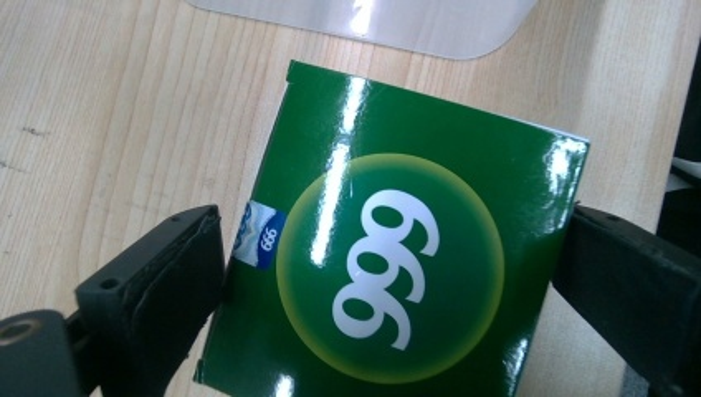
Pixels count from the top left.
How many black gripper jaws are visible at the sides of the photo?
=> Two black gripper jaws are visible.
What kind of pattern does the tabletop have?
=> It has a light wood-grain pattern.
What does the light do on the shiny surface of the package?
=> It leaves bright white glare and reflections on it.
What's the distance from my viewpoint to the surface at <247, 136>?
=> 17.0 cm or so.
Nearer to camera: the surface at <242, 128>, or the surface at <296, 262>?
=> Closer: the surface at <296, 262>
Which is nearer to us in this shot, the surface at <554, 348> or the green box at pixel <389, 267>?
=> The green box at pixel <389, 267> is the nearer one.
